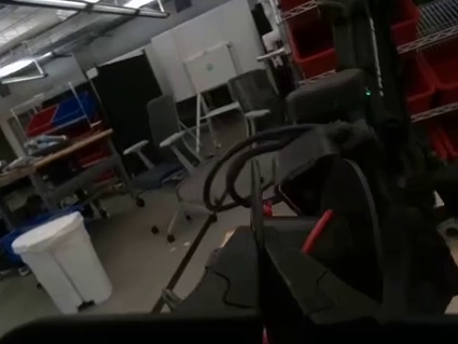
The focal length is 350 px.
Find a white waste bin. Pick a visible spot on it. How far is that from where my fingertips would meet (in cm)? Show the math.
Where the fingertips would meet: pixel (263, 245), depth ≈ 11.0 cm
White waste bin: pixel (73, 261), depth ≈ 226.9 cm
Forward = object depth - fingertip depth = 226.9 - 11.0 = 215.9 cm
Right of the fingertips ≈ -103.5 cm
Down from the fingertips ≈ 48.6 cm
Total distance = sqrt(forward^2 + right^2 + down^2) = sqrt(215.9^2 + (-103.5)^2 + 48.6^2) = 244.3 cm
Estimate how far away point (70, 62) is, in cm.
526.7
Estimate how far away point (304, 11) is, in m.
1.621
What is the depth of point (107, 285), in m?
2.478
